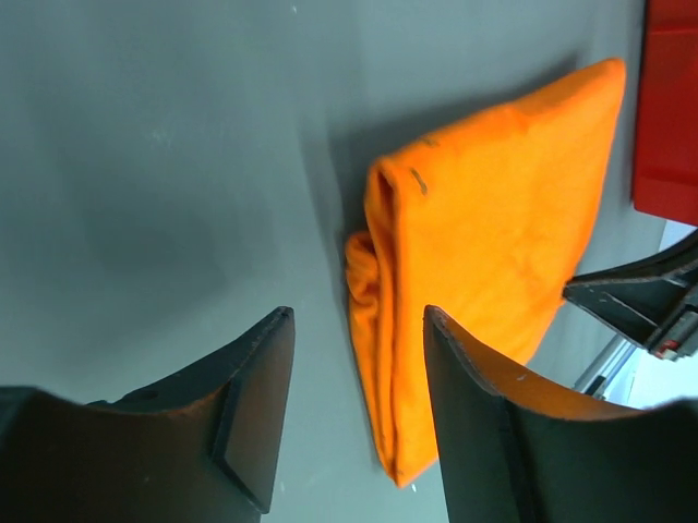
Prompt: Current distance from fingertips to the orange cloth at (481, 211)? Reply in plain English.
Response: The fingertips are 0.091 metres from the orange cloth.

